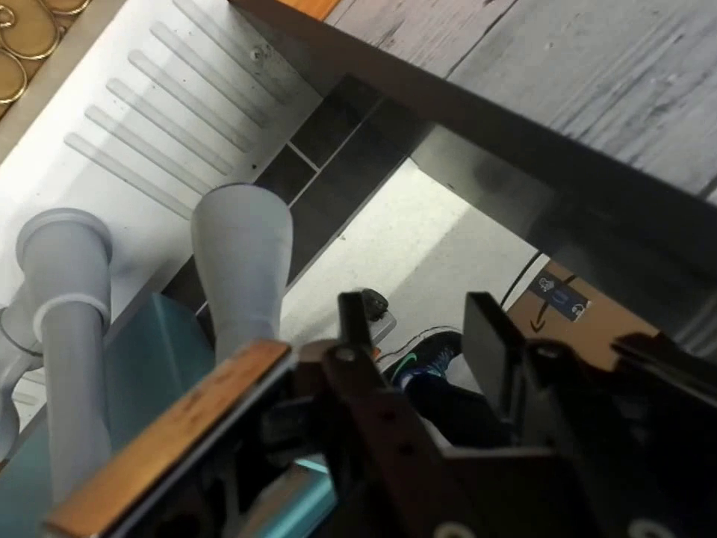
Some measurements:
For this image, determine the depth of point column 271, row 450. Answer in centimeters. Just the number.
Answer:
11.9
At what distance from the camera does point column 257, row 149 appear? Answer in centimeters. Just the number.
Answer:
32.4
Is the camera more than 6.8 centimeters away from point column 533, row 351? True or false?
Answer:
true
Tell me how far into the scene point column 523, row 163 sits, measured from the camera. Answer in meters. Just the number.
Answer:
0.123
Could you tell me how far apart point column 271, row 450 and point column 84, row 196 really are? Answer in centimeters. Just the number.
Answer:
23.0
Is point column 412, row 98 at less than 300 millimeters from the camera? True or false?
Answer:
true
